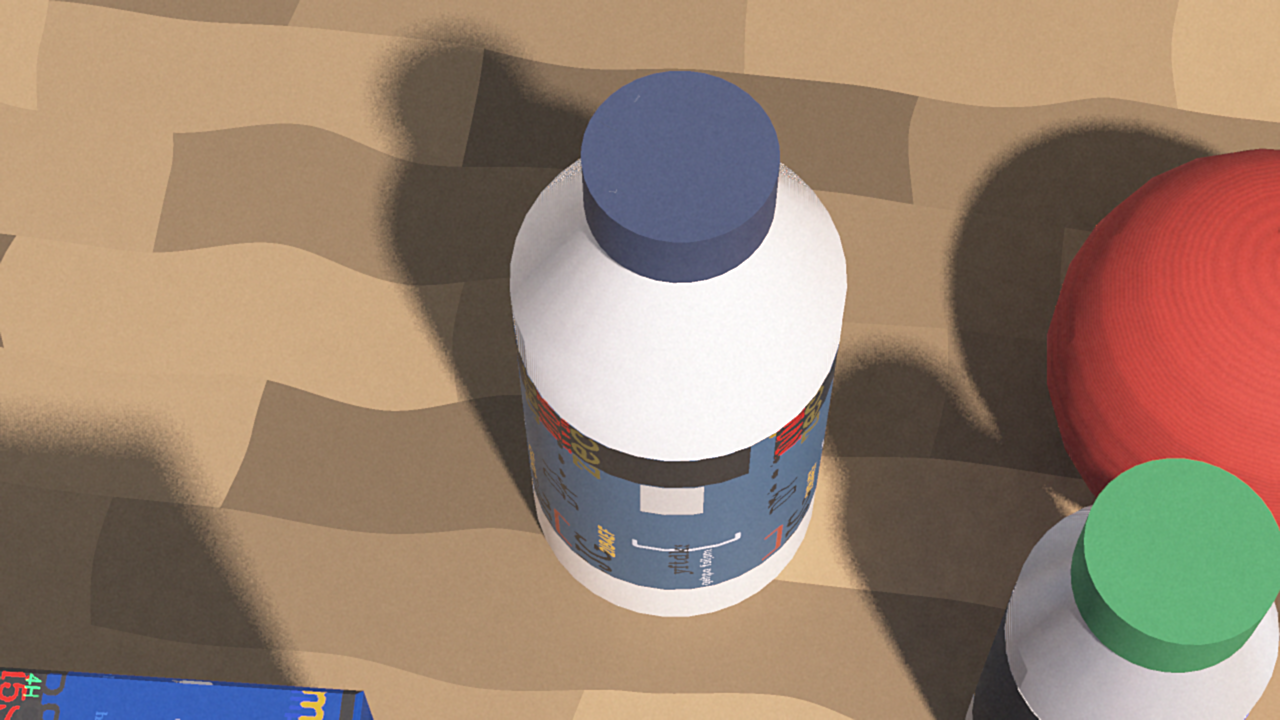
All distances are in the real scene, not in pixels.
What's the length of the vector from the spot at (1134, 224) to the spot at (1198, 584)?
They're about 9.4 cm apart.
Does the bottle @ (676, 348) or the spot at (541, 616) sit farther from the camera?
Probably the spot at (541, 616).
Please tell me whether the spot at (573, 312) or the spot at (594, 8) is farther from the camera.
The spot at (594, 8) is farther.
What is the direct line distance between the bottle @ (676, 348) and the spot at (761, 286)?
About 1.6 cm.
